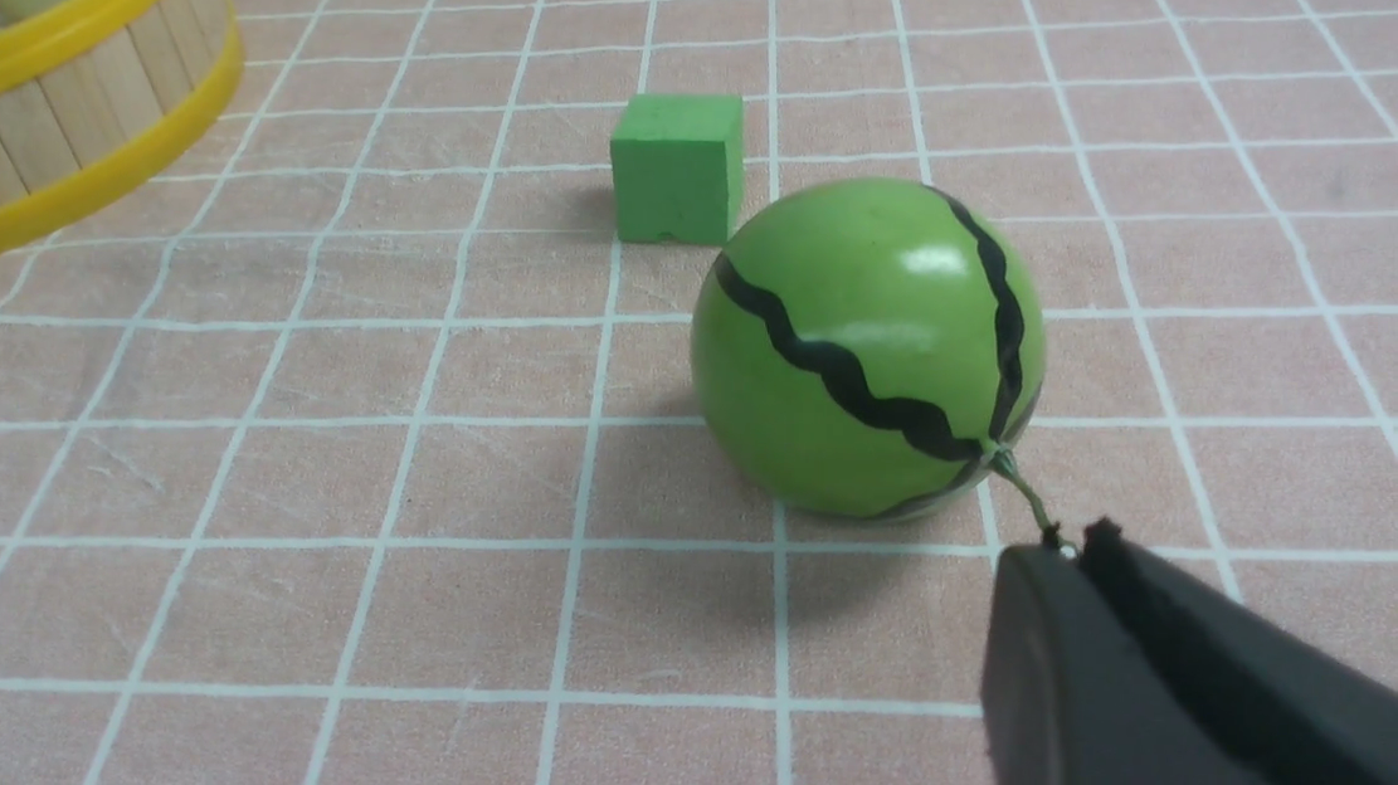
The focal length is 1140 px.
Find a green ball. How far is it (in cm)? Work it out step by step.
Position in the image: (870, 344)
Edges: (691, 348), (1045, 348)
Size in pixels = 1045 − 691 = 354 px
Actual size ≈ 7.5 cm
Depth = focal length × actual size / size in pixels = 1140 × 7.5 / 354 = 24.2 cm
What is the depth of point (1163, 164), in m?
0.364
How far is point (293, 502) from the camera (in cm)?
29.7
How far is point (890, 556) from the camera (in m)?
0.267
